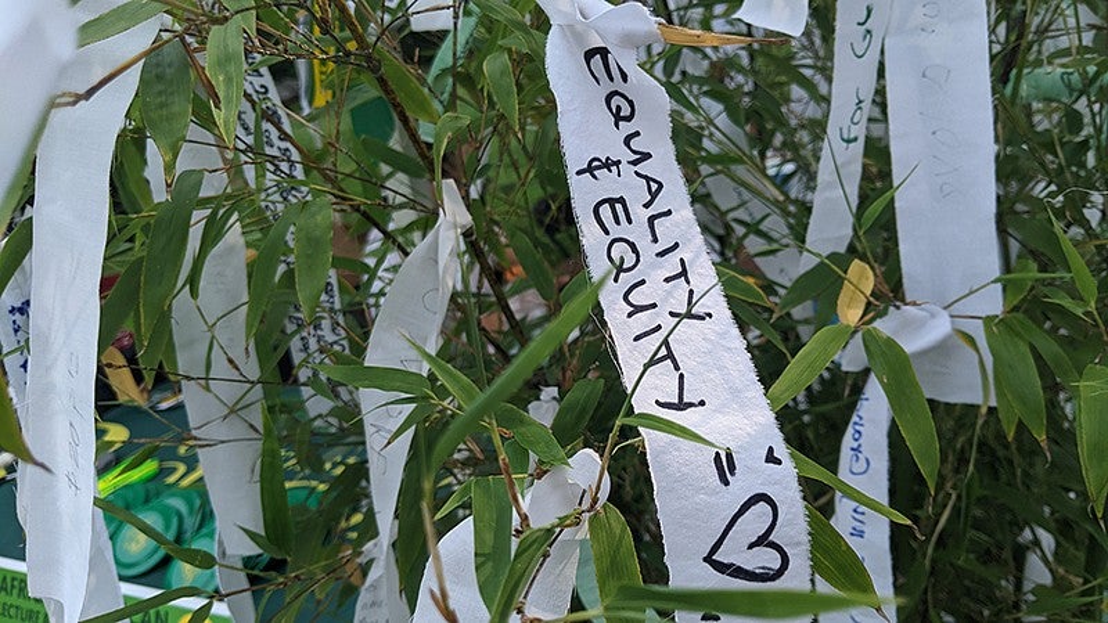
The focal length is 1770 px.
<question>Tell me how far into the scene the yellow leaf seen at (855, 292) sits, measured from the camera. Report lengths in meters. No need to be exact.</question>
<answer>0.82 m</answer>
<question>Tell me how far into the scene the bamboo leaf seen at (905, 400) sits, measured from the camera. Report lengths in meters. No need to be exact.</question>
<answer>0.75 m</answer>
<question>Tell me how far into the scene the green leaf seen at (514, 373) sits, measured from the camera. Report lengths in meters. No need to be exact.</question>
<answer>0.55 m</answer>
